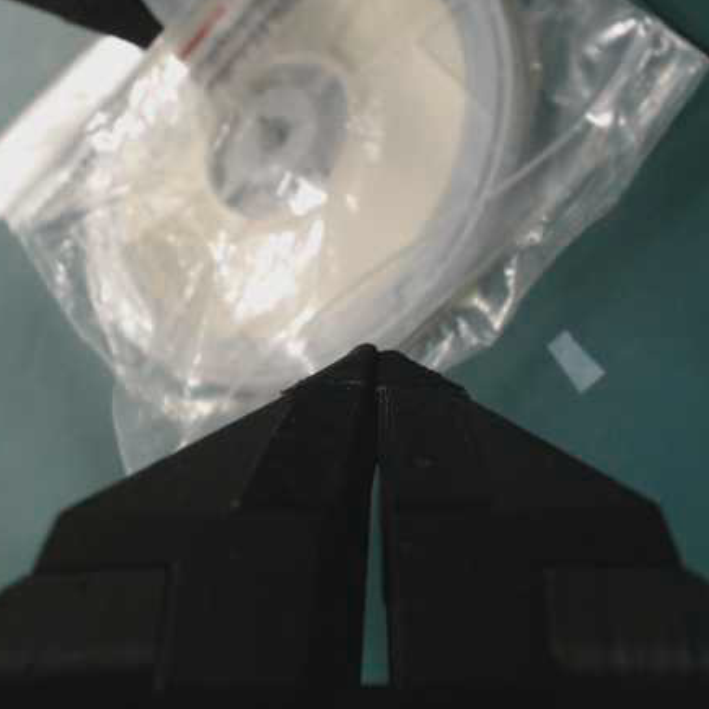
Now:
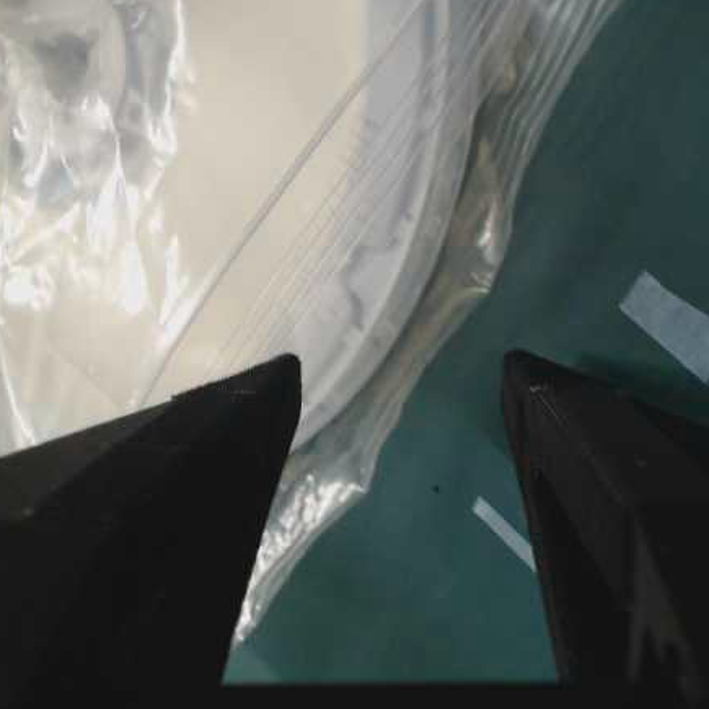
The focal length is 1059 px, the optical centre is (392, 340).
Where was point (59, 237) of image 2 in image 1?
[232, 229]
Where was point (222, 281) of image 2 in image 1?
[327, 279]
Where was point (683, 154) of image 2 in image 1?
[601, 273]
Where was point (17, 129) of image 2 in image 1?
[227, 161]
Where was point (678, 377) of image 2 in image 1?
[566, 386]
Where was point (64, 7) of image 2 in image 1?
[284, 102]
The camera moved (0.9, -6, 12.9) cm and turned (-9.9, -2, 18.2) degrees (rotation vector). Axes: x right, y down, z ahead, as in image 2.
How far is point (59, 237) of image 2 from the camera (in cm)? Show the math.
Same point in image 1: (232, 229)
Lens distortion: small
Corrected for the turn = (232, 229) rotated by (9.9, 2, -18.2) degrees = (208, 95)
Disparity in x = 208 - 59 = 149 px
Pixels from centre = 208 - 392 = -184 px
Depth = (focal length · move right - pixels from centre · move ahead) / disparity = (1059 · 0.9 - (-184) · 12.9) / 149 = (953.1 - (-2373.6)) / 149 = 3326.7 / 149 = 22.3 cm
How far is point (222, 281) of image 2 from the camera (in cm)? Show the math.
Same point in image 1: (327, 279)
Lens distortion: small
Corrected for the turn = (327, 279) rotated by (9.9, 2, -18.2) degrees = (317, 113)
Disparity in y = 113 - 281 = -168 px
Pixels from centre = 113 - 340 = -227 px
Depth = (focal length · move down - pixels from centre · move ahead) / disparity = (1059 · (-6) - (-227) · 12.9) / (-168) = (-6354 - (-2928.3)) / (-168) = -3425.7 / (-168) = 20.4 cm
